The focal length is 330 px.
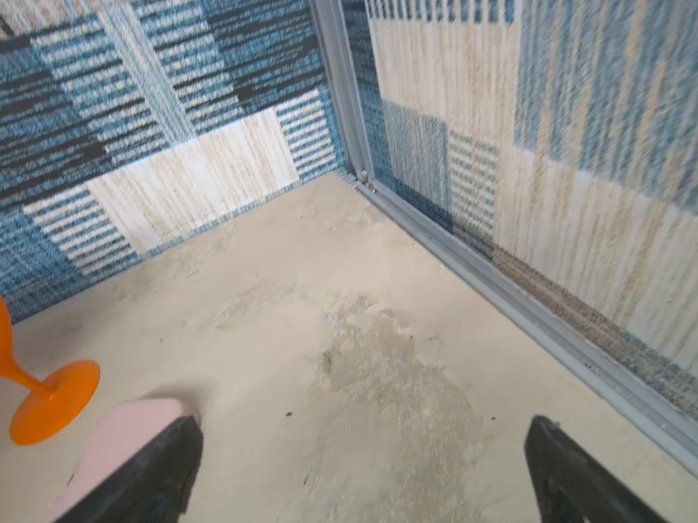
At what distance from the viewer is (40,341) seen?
1.323ft

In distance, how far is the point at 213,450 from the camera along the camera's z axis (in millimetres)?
263

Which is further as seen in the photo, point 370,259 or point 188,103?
point 188,103

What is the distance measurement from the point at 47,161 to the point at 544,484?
1.767 feet

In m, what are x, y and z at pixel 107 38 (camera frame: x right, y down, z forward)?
(-0.267, -0.231, 0.374)

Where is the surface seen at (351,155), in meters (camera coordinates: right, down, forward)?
(0.005, -0.160, 0.536)

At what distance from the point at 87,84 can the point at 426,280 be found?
1.412ft

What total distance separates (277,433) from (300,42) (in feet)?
1.454

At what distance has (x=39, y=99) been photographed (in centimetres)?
37.5

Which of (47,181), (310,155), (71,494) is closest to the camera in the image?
(71,494)

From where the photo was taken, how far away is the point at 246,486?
241 millimetres

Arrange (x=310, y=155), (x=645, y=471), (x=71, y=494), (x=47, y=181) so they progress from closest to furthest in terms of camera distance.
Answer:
(x=645, y=471)
(x=71, y=494)
(x=47, y=181)
(x=310, y=155)

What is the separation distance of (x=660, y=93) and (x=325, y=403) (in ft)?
0.908

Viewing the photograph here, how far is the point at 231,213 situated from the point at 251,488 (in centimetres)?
37.9

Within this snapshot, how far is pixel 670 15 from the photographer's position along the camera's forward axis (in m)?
0.143

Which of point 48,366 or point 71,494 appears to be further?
point 48,366

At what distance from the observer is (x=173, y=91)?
0.423 m

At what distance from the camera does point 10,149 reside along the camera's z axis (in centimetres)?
38.5

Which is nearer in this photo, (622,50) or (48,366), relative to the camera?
(622,50)

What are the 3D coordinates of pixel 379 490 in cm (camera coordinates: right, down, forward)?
(2.1, 13.7, 22.0)

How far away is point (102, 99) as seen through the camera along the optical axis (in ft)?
1.305

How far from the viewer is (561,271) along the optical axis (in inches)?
10.60

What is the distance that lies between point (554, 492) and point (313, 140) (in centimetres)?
50.9
